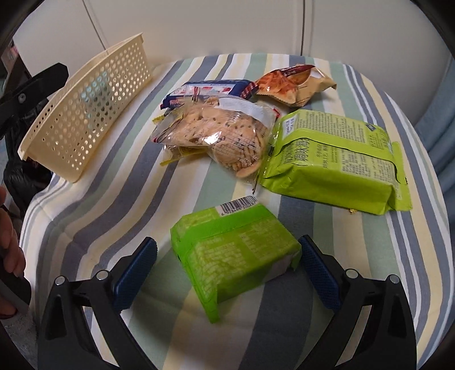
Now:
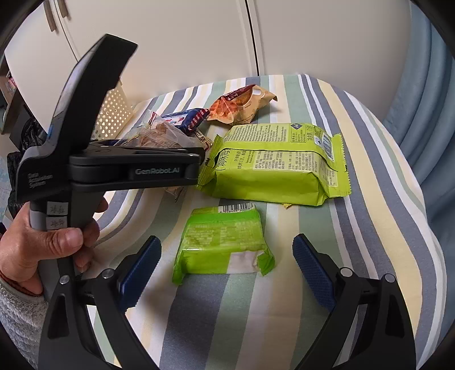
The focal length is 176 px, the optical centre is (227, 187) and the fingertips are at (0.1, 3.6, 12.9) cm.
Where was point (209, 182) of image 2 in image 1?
[276, 175]
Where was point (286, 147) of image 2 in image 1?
[367, 151]
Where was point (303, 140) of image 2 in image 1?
[381, 146]
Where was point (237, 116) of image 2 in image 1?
[296, 97]
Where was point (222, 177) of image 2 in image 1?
[299, 173]
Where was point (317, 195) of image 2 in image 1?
[383, 205]
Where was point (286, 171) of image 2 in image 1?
[372, 180]
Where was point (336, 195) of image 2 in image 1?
[400, 209]
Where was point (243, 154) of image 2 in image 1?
[325, 149]
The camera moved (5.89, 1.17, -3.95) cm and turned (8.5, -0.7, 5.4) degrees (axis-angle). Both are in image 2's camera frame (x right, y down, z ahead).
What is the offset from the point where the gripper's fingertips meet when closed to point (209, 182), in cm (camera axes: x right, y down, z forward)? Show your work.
Same point in image 1: (276, 175)
Lens distortion: small
Corrected for the turn = (276, 175) rotated by (-8.5, 0.7, -5.4) degrees = (278, 196)
Shift in x = 278 - 209 = 69 px
Pixels from centre = 278 - 227 = 51 px
Depth = (focal length · move right - pixels from centre · move ahead) / shift = (176 · 5.89 - 51 · (-3.95)) / 69 = (1036.64 - (-201.45)) / 69 = 1238.09 / 69 = 17.9 cm
Right of the camera = (x - centre x) · depth / focal length = (209 - 227) · 17.9 / 176 = -1.8 cm
Down from the camera = (y - centre y) · depth / focal length = (182 - 187) · 17.9 / 176 = -0.5 cm
Offset = (right, down, depth) - fingertips = (-1.8, -0.5, 17.9) - (0.1, 3.6, 12.9) = (-1.9, -4.1, 5.0) cm
Between the fingers? no
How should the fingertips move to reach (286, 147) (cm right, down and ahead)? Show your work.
Same point in image 1: (367, 151)
Lens distortion: too large to triangulate
Depth by eye ≈ 14.7 cm
Right of the camera ≈ 5.3 cm
Down from the camera ≈ -3.5 cm
Offset = (right, down, depth) - fingertips = (5.3, -3.5, 14.7) - (0.1, 3.6, 12.9) = (5.2, -7.1, 1.8) cm
Between the fingers? no
